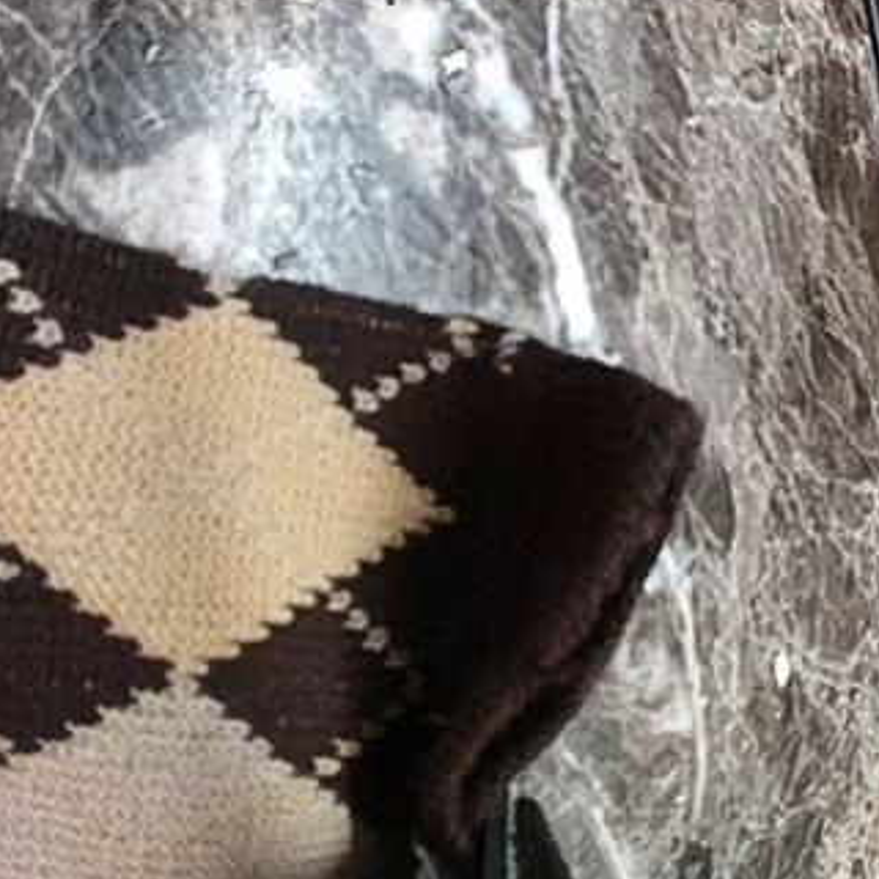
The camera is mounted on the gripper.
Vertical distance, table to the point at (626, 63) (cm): 0.0
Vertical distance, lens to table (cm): 8.9
